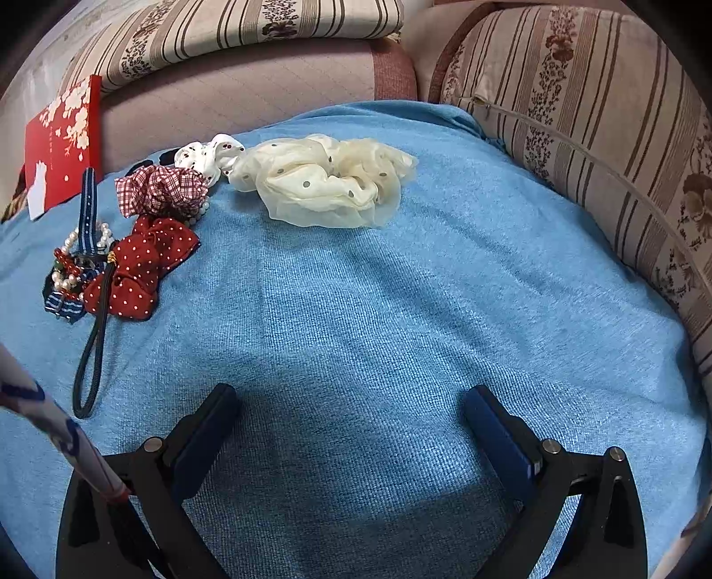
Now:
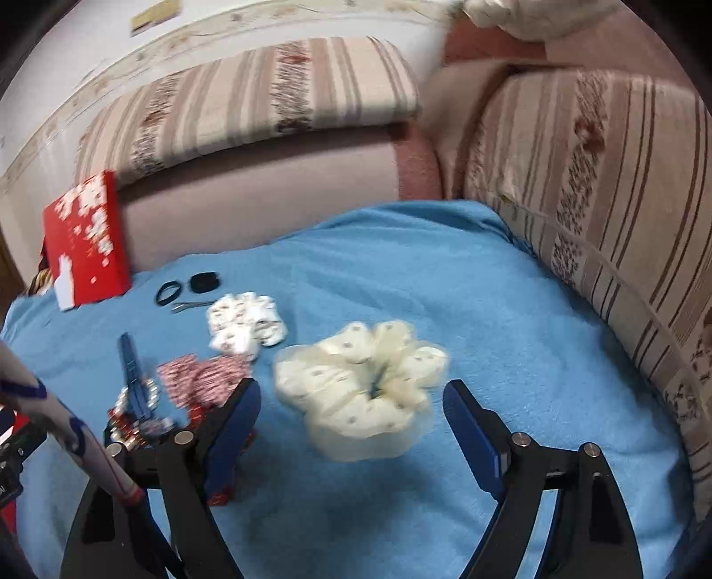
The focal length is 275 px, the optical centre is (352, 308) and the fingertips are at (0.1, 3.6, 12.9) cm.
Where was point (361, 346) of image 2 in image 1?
[323, 148]
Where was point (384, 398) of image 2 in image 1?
[345, 178]
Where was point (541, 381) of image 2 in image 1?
[519, 218]
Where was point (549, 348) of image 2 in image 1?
[524, 197]
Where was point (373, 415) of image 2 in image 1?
[331, 183]
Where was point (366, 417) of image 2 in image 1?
[323, 183]
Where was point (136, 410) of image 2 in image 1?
[85, 248]
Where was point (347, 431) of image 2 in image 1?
[301, 197]
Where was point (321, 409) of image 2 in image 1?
[269, 169]
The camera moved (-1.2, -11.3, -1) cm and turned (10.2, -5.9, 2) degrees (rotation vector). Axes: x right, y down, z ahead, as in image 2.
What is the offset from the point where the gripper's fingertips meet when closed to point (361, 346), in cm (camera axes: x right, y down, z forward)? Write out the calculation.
In image 1: (323, 148)
Lens distortion: too large to triangulate
Depth by eye ≈ 20.8 cm
Right of the camera = (x - centre x) * depth / focal length = (361 - 352) * 20.8 / 275 = 0.7 cm
Down from the camera = (y - centre y) * depth / focal length = (346 - 308) * 20.8 / 275 = 2.9 cm
Offset = (right, down, depth) - fingertips = (0.7, 2.9, 20.8) - (0.1, 3.6, 12.9) = (0.6, -0.7, 7.9) cm
Between the fingers? no
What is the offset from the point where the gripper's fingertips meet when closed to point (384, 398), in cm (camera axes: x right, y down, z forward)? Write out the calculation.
In image 1: (345, 178)
Lens distortion: too large to triangulate
Depth by eye ≈ 17.7 cm
Right of the camera ≈ 2.2 cm
Down from the camera ≈ 6.1 cm
Offset = (right, down, depth) - fingertips = (2.2, 6.1, 17.7) - (0.1, 3.6, 12.9) = (2.1, 2.5, 4.8) cm
Between the fingers? no
